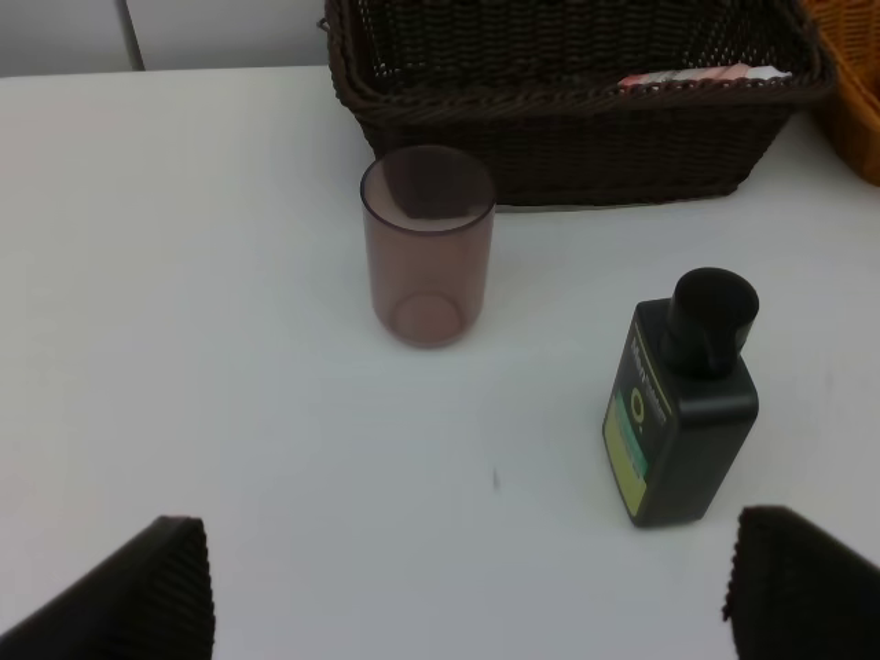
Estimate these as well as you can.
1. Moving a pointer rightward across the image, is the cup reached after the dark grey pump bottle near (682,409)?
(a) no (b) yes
a
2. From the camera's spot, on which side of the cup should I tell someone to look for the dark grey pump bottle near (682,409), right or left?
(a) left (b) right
b
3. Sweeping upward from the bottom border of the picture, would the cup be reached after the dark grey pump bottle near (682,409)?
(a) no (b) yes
b
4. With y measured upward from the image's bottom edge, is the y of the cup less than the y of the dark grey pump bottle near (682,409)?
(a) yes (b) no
b
